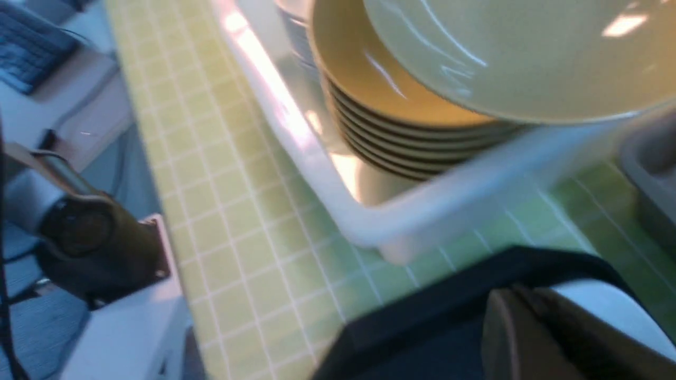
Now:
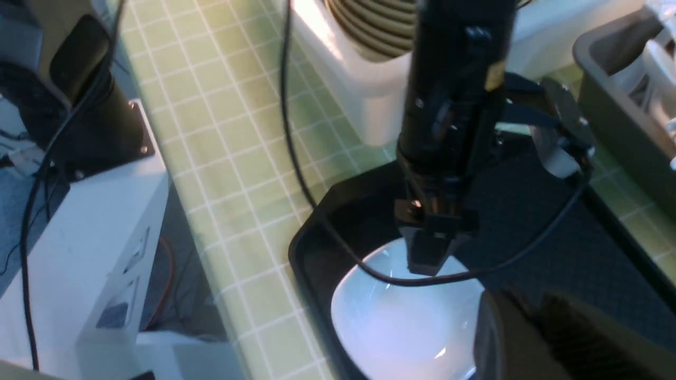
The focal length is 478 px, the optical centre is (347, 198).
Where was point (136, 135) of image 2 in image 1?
[152, 258]
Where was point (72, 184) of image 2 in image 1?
[93, 313]
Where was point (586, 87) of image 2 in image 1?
[642, 200]
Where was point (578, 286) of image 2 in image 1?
out of view
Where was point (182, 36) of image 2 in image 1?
[204, 143]
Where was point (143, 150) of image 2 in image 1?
[159, 274]
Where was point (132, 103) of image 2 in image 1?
[150, 220]
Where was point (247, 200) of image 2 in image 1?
[259, 333]
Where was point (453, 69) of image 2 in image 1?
moved
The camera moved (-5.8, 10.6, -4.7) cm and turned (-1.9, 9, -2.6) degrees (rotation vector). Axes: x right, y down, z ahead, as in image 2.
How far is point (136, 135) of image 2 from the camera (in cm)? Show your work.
Match in image 1: (152, 258)
Lens distortion: small
Without the rotation = (152, 258) rotated by (1.9, -9, 2.6) degrees = (56, 235)
Disparity in y = 235 - 135 = 100 px
Pixels from centre = 235 - 198 = 37 px
Depth = (focal length · move down - pixels from centre · move ahead) / disparity = (478 · 10.6 - 37 · (-4.7)) / 100 = (5066.8 - (-173.9)) / 100 = 5240.7 / 100 = 52.4 cm
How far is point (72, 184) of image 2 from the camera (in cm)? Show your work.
Match in image 1: (93, 313)
Lens distortion: small
Without the rotation = (93, 313) rotated by (1.9, -9, 2.6) degrees = (-16, 293)
Disparity in y = 293 - 184 = 109 px
Pixels from centre = 293 - 198 = 95 px
Depth = (focal length · move down - pixels from centre · move ahead) / disparity = (478 · 10.6 - 95 · (-4.7)) / 109 = (5066.8 - (-446.5)) / 109 = 5513.3 / 109 = 50.6 cm
